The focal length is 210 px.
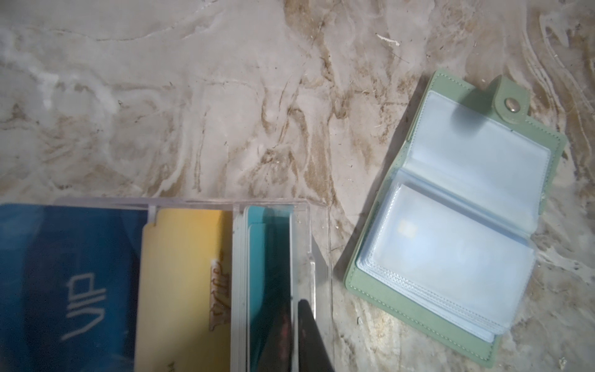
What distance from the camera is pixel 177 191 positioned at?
5.66 inches

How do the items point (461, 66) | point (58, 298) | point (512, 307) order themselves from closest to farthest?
point (58, 298), point (512, 307), point (461, 66)

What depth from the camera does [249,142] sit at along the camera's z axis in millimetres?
148

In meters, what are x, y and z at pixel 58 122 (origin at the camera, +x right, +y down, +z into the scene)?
(-0.165, -0.048, 0.147)

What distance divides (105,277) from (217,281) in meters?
0.044

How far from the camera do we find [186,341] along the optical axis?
0.085 metres

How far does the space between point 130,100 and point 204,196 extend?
86 mm

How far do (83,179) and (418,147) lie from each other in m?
0.228

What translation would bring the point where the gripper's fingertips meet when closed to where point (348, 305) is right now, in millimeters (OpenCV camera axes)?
(37, 17, 45)

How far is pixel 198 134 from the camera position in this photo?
148 mm

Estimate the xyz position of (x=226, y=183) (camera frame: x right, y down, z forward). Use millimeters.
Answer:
(-46, -8, 145)

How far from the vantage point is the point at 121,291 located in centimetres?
9.1

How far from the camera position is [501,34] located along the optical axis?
0.531 feet

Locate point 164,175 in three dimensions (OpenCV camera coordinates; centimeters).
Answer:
(-8.9, -1.3, 14.5)

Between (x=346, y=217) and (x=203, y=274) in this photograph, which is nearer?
(x=203, y=274)

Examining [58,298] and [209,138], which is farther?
[209,138]

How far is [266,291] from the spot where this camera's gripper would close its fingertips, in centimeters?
1.5

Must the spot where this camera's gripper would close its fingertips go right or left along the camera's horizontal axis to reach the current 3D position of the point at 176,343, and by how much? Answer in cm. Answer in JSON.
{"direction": "left", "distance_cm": 4.5}

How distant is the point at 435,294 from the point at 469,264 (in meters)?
0.027

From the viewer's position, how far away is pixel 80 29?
0.155 m

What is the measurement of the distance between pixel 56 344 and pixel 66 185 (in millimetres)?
114

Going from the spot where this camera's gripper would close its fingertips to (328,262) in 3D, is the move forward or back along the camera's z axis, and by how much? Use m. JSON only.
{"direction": "forward", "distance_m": 0.046}

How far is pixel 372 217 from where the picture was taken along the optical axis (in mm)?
139

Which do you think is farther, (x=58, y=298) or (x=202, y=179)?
(x=202, y=179)

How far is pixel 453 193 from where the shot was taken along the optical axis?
0.135m

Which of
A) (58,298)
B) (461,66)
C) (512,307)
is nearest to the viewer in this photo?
(58,298)

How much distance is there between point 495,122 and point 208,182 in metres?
0.204
